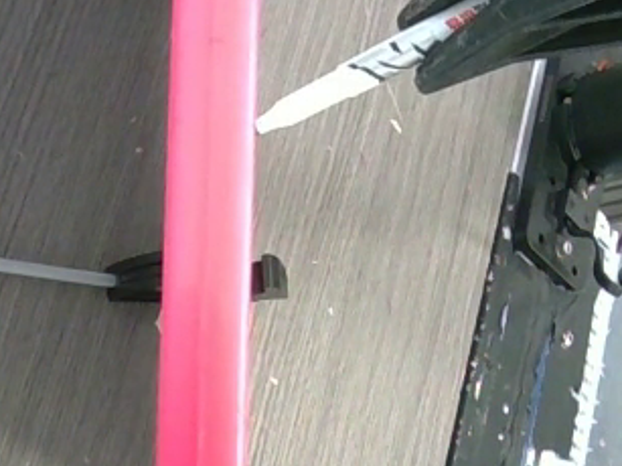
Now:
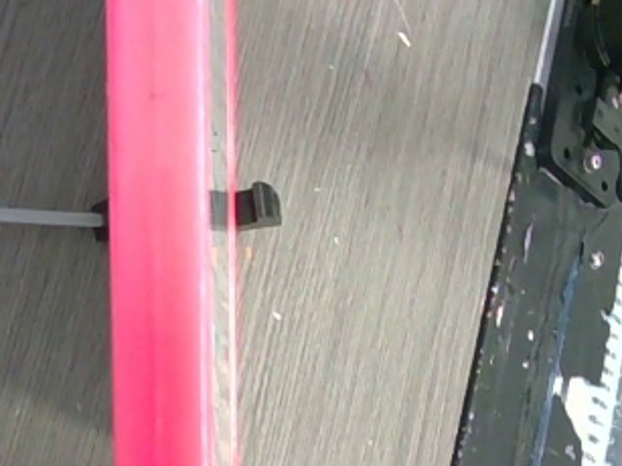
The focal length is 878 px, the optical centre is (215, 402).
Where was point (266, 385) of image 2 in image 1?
[262, 447]
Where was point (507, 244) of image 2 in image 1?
[485, 321]
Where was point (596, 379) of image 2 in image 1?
[565, 453]
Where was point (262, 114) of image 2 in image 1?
[266, 189]
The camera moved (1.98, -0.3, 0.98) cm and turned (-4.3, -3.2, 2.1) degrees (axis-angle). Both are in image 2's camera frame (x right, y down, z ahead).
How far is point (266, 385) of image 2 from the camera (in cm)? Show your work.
In image 1: (262, 447)
Lens distortion: small
With the camera's turn undone = (262, 447) rotated by (4.3, 3.2, -2.1) degrees = (312, 378)
Disparity in x = 312 - 266 = 46 px
Pixels from centre = 312 - 215 = 97 px
Depth = (focal length × move right - pixels from centre × move ahead) / disparity = (878 × 1.98 - 97 × 0.98) / 46 = (1738.44 - 95.06) / 46 = 1643.38 / 46 = 35.7 cm
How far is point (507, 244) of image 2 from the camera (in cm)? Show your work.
In image 1: (485, 321)
Lens distortion: small
With the camera's turn undone = (485, 321) rotated by (4.3, 3.2, -2.1) degrees = (538, 241)
Disparity in x = 538 - 507 = 31 px
Pixels from centre = 538 - 215 = 323 px
Depth = (focal length × move right - pixels from centre × move ahead) / disparity = (878 × 1.98 - 323 × 0.98) / 31 = (1738.44 - 316.54) / 31 = 1421.9 / 31 = 45.9 cm
